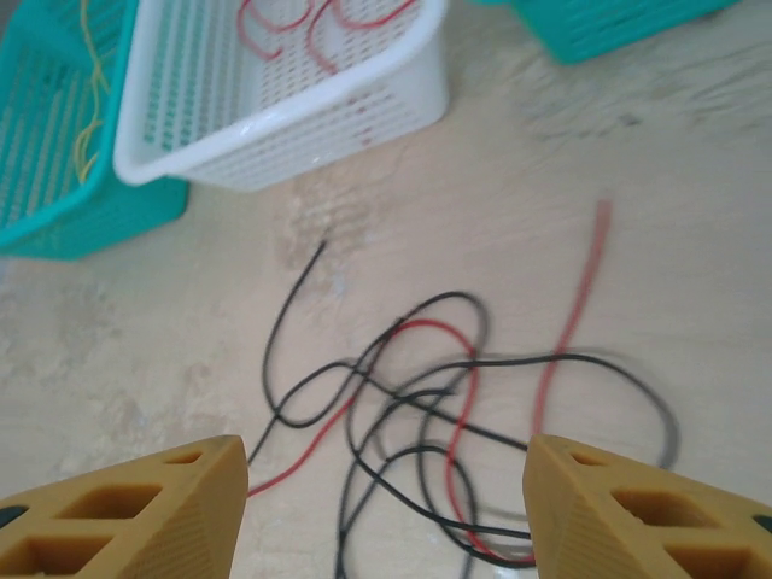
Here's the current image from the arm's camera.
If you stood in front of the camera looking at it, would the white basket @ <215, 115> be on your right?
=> yes
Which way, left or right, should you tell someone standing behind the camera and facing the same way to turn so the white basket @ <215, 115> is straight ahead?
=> left
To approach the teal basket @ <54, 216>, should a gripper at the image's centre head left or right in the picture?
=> left
